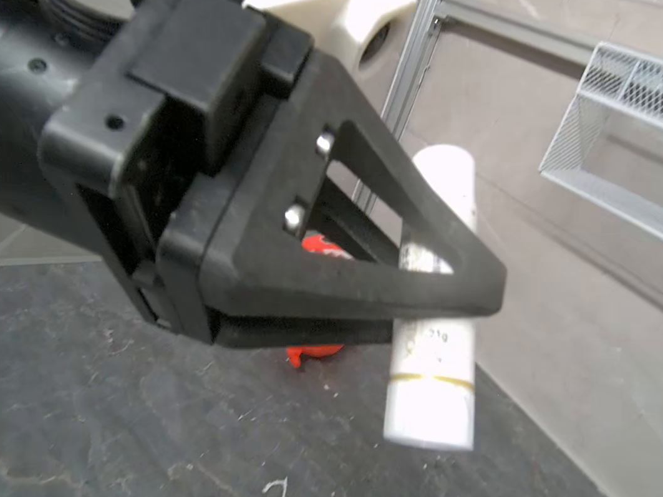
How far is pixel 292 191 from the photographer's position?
0.320ft

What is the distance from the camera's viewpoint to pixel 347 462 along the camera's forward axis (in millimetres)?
414

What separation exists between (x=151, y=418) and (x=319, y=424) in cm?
16.4

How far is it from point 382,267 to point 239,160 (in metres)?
0.04

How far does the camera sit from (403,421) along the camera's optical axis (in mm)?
107

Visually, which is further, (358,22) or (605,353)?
(605,353)

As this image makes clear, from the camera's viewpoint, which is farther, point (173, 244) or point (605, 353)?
point (605, 353)

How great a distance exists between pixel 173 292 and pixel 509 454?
1.719 ft

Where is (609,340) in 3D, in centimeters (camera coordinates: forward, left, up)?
(51.5, -36.0, -11.2)

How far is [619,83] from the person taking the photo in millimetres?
468

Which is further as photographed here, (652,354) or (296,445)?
(652,354)

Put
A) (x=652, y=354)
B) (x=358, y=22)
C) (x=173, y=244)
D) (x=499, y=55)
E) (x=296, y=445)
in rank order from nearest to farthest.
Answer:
(x=173, y=244) → (x=358, y=22) → (x=296, y=445) → (x=652, y=354) → (x=499, y=55)

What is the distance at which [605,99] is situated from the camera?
1.410ft

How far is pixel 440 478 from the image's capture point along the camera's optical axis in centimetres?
43.2

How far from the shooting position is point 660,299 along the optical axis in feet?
1.56

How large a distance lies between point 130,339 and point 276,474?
213 mm

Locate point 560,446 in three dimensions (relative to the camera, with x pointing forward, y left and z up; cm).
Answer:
(53.6, -31.1, -25.3)

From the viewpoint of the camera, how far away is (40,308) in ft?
1.52

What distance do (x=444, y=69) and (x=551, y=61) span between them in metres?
0.19

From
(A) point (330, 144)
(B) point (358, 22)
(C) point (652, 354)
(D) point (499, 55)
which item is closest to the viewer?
(A) point (330, 144)

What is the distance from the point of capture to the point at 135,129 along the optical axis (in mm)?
75

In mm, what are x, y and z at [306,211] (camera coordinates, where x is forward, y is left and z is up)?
(100, 6, 8)

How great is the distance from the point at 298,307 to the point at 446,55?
731mm
